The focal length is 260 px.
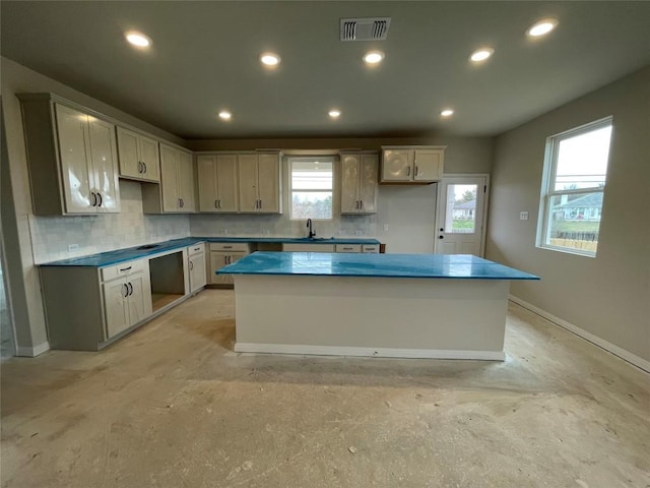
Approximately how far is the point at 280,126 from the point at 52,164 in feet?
9.20

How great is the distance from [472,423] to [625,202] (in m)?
2.70

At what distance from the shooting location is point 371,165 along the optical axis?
466 centimetres

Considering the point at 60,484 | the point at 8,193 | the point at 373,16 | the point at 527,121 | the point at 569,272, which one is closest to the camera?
the point at 60,484

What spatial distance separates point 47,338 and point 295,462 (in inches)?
115

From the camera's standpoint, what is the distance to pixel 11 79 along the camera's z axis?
7.60 feet

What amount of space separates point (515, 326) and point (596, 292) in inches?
34.6

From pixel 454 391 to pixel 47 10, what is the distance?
4.01 m

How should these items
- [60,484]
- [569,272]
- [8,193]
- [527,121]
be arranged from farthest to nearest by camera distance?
[527,121], [569,272], [8,193], [60,484]

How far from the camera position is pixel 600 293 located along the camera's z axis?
9.24 ft

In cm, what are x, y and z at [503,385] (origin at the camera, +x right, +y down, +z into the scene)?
(147, 117, 215)

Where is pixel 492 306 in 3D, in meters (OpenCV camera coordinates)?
(1.58, 0.59, 2.46)

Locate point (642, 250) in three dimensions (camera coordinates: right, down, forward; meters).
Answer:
(2.99, 0.06, 2.45)

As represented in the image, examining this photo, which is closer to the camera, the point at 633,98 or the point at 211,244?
the point at 633,98

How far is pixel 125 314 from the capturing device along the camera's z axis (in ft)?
9.45

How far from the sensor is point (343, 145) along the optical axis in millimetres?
4934

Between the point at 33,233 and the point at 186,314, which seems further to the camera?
the point at 186,314

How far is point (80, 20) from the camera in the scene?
1.85 m

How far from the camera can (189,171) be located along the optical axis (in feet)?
15.2

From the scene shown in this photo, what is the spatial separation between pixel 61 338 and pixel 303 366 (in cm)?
250

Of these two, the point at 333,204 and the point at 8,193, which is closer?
the point at 8,193

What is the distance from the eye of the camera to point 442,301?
2.47 meters

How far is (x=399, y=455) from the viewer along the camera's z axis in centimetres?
154
